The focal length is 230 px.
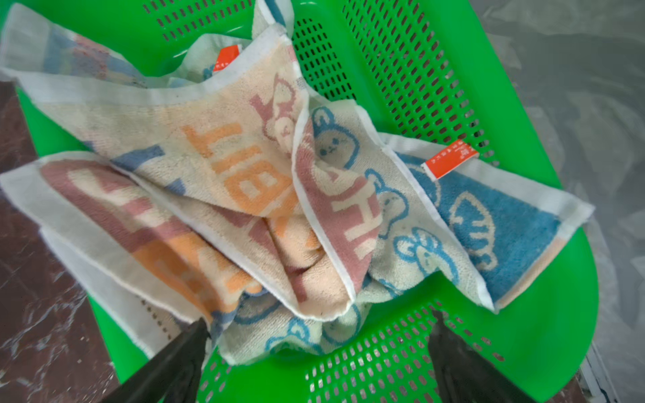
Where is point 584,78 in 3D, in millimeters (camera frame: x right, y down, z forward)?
(245, -106, 206)

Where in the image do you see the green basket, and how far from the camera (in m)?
[558,314], 0.140 m

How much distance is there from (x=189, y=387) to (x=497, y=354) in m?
0.176

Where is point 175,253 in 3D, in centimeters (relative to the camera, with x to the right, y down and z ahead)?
(-8.4, 2.8, 13.7)

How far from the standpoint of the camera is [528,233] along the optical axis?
14.5 centimetres

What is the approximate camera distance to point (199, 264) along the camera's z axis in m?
0.141

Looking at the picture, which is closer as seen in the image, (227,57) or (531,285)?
(531,285)

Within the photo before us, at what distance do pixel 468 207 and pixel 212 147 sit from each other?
0.649ft

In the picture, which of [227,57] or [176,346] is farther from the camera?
[227,57]

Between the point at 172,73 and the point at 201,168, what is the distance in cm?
13.2

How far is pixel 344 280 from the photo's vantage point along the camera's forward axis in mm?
160

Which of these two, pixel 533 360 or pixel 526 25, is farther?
pixel 526 25

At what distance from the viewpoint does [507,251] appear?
159 mm

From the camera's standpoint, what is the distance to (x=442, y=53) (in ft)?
0.525

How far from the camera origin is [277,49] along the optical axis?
184 millimetres

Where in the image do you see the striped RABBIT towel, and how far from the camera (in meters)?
(227,167), 0.163 meters

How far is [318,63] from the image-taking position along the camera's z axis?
23.9 cm

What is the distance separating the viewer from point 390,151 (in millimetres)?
193
